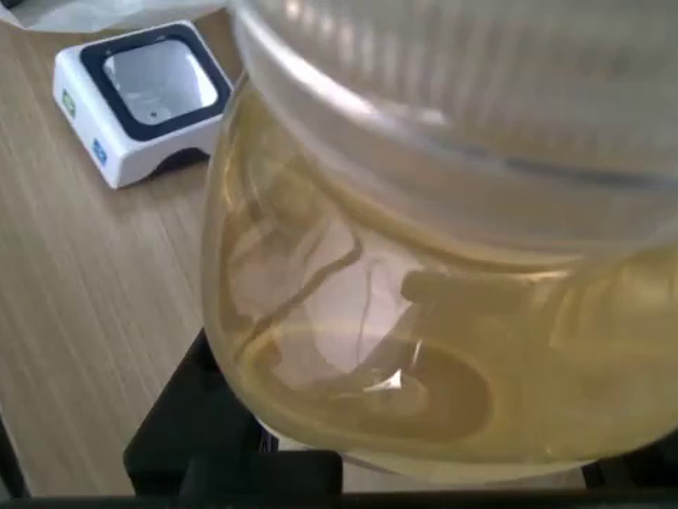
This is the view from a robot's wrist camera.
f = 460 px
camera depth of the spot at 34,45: 39.0 centimetres
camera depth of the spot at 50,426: 31.1 centimetres
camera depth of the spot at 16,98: 37.1 centimetres
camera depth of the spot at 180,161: 39.2 centimetres
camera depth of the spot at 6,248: 33.5 centimetres
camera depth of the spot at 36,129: 36.9 centimetres
